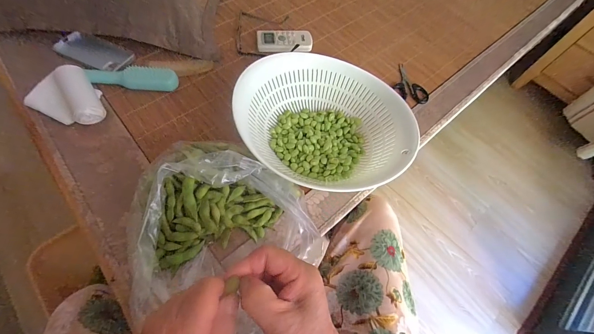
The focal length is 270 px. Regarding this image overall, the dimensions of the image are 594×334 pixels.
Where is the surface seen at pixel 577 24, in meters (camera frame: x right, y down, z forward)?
(1.135, -0.577, 1.075)

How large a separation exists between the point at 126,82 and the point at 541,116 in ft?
5.055

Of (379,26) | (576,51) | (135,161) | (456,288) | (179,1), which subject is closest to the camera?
(135,161)

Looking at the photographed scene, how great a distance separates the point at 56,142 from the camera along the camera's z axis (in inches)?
17.88

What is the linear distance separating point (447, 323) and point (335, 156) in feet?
2.458

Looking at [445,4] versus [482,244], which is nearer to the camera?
[445,4]

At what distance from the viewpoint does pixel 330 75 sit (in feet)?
1.620

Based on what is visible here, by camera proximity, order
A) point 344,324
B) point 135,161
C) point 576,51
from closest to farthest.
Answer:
point 344,324 → point 135,161 → point 576,51

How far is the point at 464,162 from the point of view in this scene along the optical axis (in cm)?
110.5

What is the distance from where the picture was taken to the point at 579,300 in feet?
2.638

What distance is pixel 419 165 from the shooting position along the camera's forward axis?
1078 millimetres

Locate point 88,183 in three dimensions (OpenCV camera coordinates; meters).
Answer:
(-0.333, 0.027, 0.424)

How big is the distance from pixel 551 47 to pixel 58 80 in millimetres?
1732

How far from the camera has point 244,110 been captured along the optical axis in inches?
16.52

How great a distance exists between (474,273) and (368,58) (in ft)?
2.654

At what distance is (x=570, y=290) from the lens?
89.0 cm

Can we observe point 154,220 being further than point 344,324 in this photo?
No

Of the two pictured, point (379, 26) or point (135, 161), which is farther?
point (379, 26)

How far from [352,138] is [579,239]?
1071mm

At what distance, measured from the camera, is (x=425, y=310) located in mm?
846

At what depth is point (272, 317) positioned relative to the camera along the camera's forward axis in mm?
206

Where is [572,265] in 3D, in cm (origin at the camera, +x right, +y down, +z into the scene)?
(93.9, 33.7, 90.5)

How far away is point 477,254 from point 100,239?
1.093m
